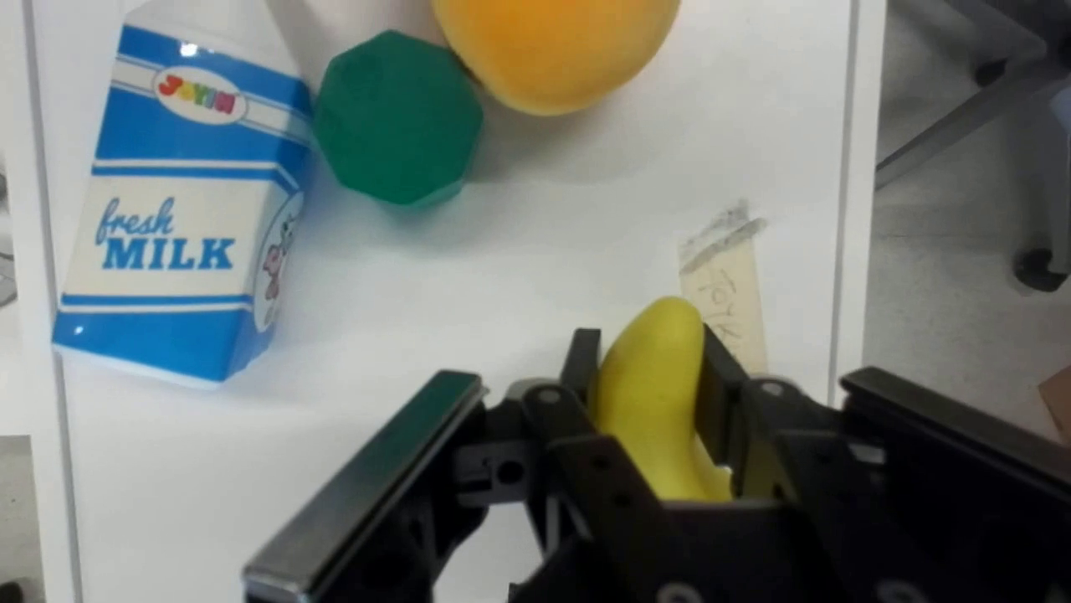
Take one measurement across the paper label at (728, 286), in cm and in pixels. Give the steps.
True span ≈ 2.5 cm
Edge pixels: (681, 287), (758, 286)
Apparent span = √((758 − 681)² + (287 − 286)²) = 77 px
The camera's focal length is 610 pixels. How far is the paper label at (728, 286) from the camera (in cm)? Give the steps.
Depth = focal length × true span / apparent span = 610 × 2.5 / 77 = 19.8 cm
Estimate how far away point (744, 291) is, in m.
0.197
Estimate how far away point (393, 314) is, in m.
0.189
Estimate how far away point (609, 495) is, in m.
0.091
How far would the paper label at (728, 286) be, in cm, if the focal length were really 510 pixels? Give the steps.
Depth = focal length × true span / apparent span = 510 × 2.5 / 77 = 16.6 cm
